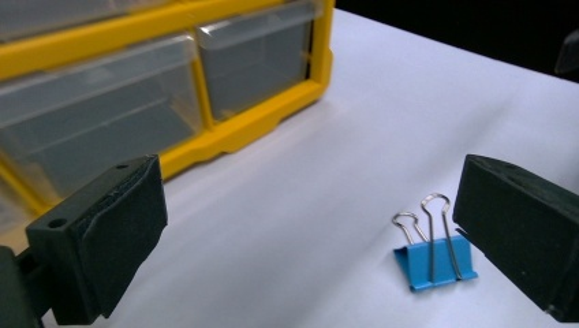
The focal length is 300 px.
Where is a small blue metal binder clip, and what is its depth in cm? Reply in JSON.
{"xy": [434, 261], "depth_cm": 17.5}
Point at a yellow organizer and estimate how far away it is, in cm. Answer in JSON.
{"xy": [174, 79], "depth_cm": 19.8}
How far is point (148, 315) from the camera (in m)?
0.164
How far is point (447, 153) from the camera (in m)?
0.265
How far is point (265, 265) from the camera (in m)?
0.187
